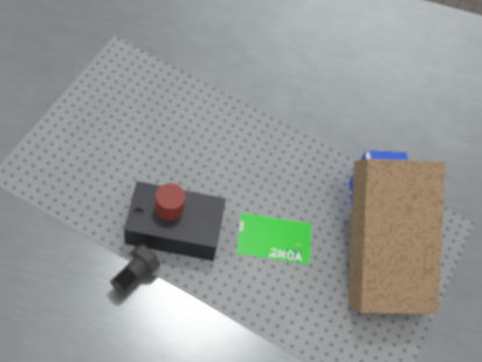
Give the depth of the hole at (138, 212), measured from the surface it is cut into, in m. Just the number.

0.005

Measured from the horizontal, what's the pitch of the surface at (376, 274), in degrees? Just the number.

29

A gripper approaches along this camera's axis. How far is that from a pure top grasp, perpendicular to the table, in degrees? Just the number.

32

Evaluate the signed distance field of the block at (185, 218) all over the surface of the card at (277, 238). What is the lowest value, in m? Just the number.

0.022

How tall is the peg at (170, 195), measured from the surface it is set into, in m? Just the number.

0.026

